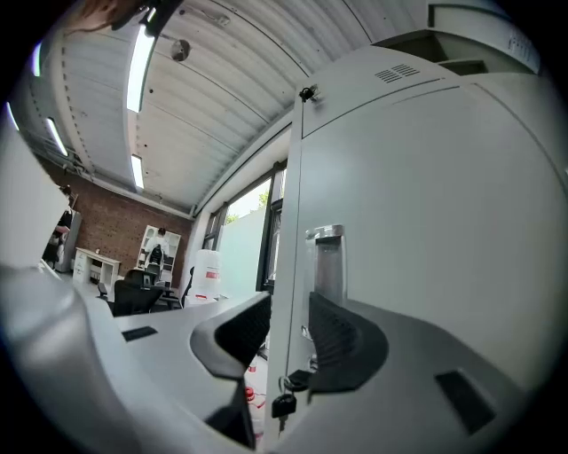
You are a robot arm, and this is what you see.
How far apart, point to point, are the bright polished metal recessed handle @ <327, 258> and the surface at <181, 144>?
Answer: approximately 2.717 m
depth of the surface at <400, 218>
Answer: approximately 0.084 m
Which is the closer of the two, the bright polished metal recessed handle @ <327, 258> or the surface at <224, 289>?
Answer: the bright polished metal recessed handle @ <327, 258>
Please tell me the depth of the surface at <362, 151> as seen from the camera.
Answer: approximately 0.124 m
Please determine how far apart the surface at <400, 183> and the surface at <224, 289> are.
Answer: approximately 2.238 m
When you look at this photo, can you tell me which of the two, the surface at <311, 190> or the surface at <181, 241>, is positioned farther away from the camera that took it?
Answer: the surface at <181, 241>
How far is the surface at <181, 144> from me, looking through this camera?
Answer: approximately 1.637 m
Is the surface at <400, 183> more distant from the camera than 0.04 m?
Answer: yep
